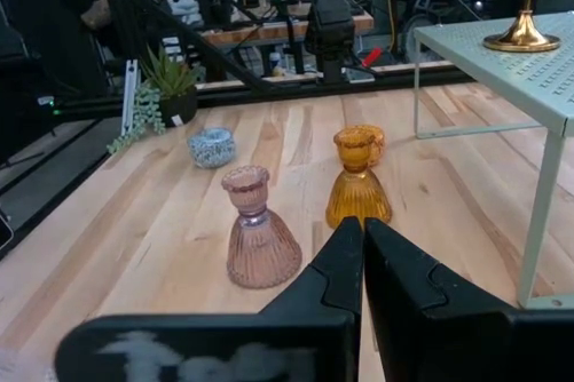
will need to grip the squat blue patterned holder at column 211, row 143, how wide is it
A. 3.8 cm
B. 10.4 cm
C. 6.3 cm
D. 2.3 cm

C

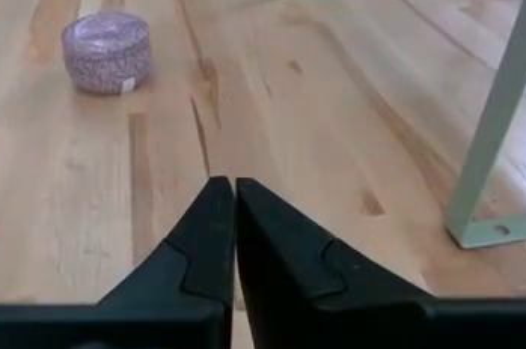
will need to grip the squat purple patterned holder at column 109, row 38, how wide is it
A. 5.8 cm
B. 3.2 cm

A

